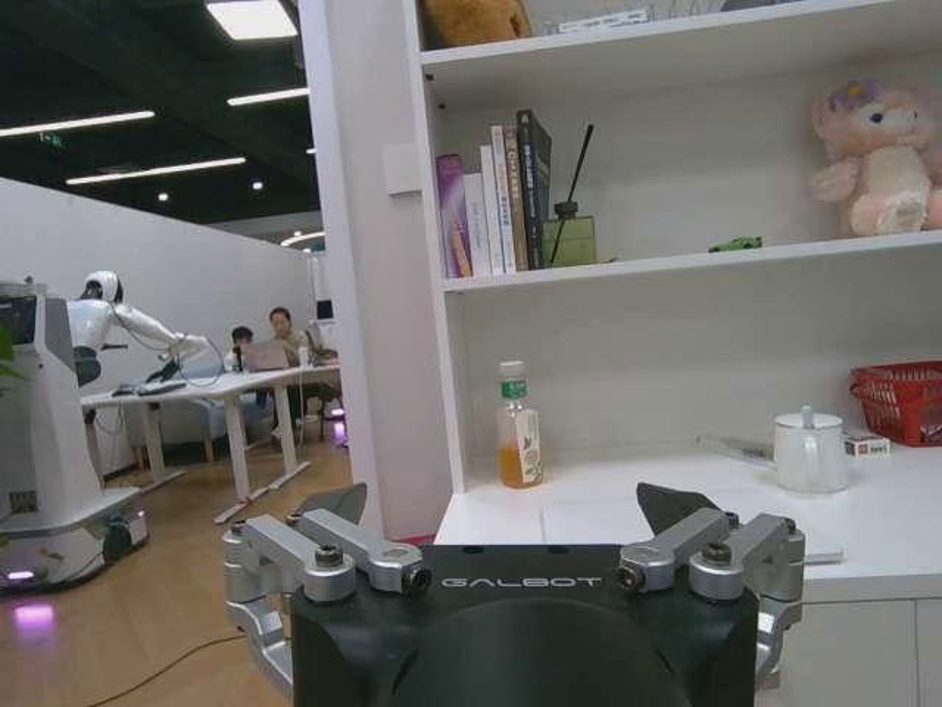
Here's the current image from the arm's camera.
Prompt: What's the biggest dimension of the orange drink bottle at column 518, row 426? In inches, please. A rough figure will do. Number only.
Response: 8

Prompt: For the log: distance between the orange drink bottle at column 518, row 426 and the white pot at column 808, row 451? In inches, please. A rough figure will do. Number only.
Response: 16

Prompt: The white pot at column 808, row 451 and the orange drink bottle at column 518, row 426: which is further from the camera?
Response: orange drink bottle

